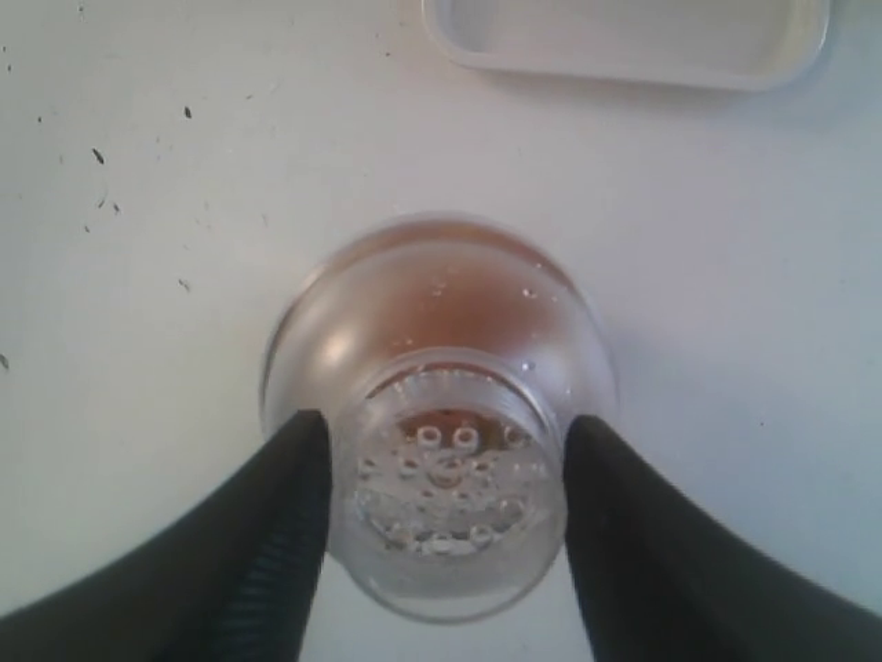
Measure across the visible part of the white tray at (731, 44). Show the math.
True size ~ 16.8 cm
Opposite edges: (438, 45), (822, 45)
Apparent size = 822 - 438 = 384 px
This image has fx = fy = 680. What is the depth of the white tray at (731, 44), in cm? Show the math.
Distance from the camera = focal length * true size / apparent size = 680 * 16.8 / 384 = 29.8 cm
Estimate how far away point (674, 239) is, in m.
0.31
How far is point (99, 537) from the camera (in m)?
0.35
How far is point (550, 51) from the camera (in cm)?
31.8
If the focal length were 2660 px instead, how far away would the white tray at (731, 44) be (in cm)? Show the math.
Distance from the camera = focal length * true size / apparent size = 2660 * 16.8 / 384 = 116.4 cm
